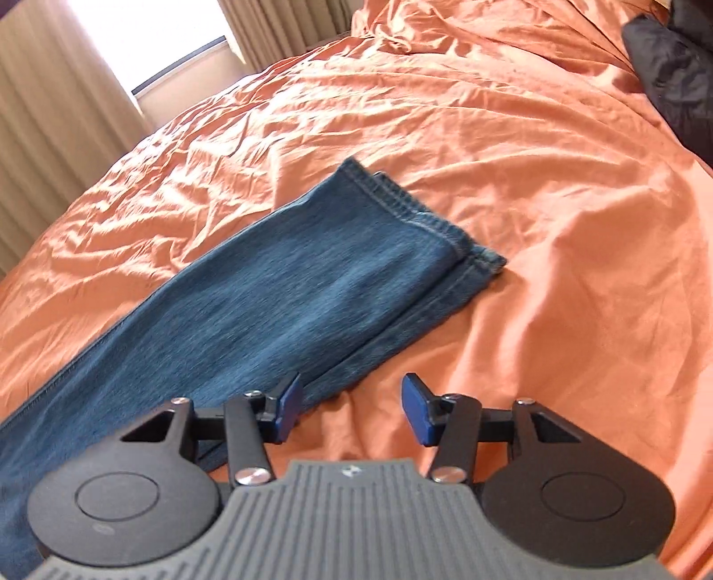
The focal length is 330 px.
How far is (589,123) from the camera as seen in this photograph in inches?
10.81

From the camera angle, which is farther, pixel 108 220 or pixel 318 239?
pixel 108 220

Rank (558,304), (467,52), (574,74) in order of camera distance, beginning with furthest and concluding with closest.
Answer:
(467,52), (574,74), (558,304)

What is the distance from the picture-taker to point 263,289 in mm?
268

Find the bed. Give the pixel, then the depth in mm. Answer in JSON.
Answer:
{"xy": [557, 188], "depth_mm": 248}

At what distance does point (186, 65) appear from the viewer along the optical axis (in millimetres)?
1232

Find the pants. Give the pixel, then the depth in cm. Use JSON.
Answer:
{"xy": [276, 304], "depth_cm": 25.5}

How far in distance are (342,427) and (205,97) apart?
1.80 meters

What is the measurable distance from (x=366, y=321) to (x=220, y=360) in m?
0.12

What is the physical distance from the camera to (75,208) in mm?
731

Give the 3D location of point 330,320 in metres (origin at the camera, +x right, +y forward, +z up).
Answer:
(-0.016, 0.231, -0.015)

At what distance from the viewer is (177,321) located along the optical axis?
0.913ft

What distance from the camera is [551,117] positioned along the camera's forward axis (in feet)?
0.98

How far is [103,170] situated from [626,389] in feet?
6.01

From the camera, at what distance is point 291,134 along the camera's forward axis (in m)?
0.47

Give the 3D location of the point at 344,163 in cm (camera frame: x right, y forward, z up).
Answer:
(-0.9, 32.3, 13.9)

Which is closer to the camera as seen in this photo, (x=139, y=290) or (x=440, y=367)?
(x=440, y=367)

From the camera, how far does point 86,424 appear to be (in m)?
0.25

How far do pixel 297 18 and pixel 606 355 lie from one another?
1914 millimetres
